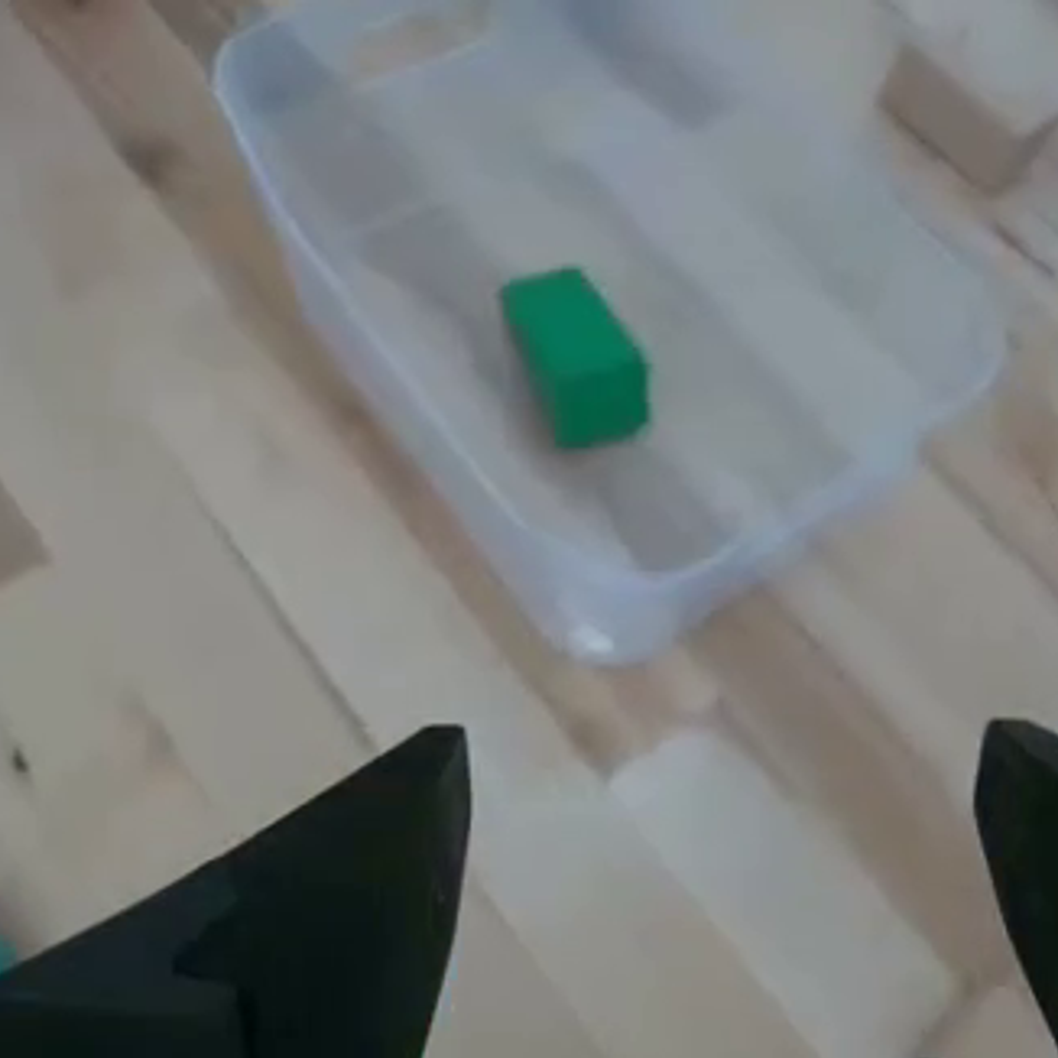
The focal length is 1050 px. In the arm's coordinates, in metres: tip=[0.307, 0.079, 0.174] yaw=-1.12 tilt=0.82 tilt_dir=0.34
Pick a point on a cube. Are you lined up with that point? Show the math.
Cube: at (589, 371)
Going straight down, the gripper lands at: (587, 966)
Error right in the picture ~ -0.006 m
Error up in the picture ~ 0.166 m
Picture right, in the arm's axes = (cos(yaw), sin(yaw)) = (cos(-1.12), sin(-1.12)) = (0.436, -0.900)
Picture up, in the arm's axes = (-sin(yaw), cos(yaw)) = (0.900, 0.436)
Move = error right * picture right + error up * picture up = -0.006 * (0.436, -0.900) + 0.166 * (0.900, 0.436) = (0.147, 0.078) m
New position = tip + move = (0.307, 0.079) + (0.147, 0.078) = (0.454, 0.157) m
Distance to move = sqrt(0.147**2 + 0.078**2) = 0.166 m
Lined up (within 0.02 m)? 0.166 >= 0.02, so no
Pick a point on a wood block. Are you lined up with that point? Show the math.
Wood block: at (962, 102)
Going straight down, the gripper lands at: (587, 966)
Error right in the picture ~ 0.135 m
Error up in the picture ~ 0.313 m
Picture right, in the arm's axes = (cos(yaw), sin(yaw)) = (cos(-1.12), sin(-1.12)) = (0.436, -0.900)
Picture up, in the arm's axes = (-sin(yaw), cos(yaw)) = (0.900, 0.436)
Move = error right * picture right + error up * picture up = 0.135 * (0.436, -0.900) + 0.313 * (0.900, 0.436) = (0.341, 0.015) m
New position = tip + move = (0.307, 0.079) + (0.341, 0.015) = (0.648, 0.094) m
Distance to move = sqrt(0.341**2 + 0.015**2) = 0.341 m
Lined up (within 0.02 m)? 0.341 >= 0.02, so no
